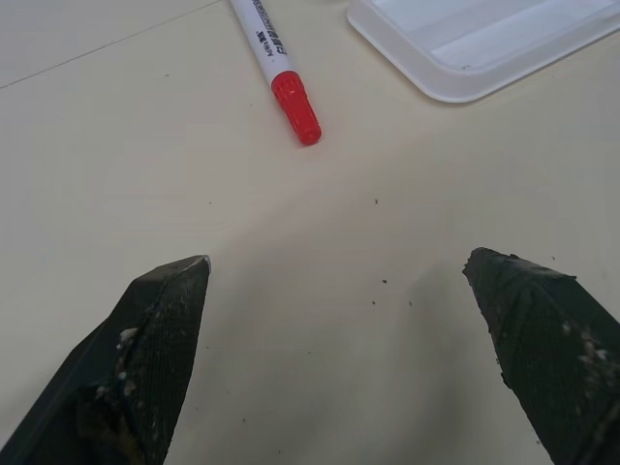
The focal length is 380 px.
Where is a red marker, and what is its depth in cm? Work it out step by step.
Location: (287, 86)
Edge pixels: (266, 75), (290, 63)
Apparent span = √((290 - 266)² + (75 - 63)²) = 27 px
True span ≈ 1.2 cm
Depth = focal length · true span / apparent span = 380 · 1.2 / 27 = 16.9 cm
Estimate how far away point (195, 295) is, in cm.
9.0
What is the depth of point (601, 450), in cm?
6.0
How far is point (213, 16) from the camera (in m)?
0.206
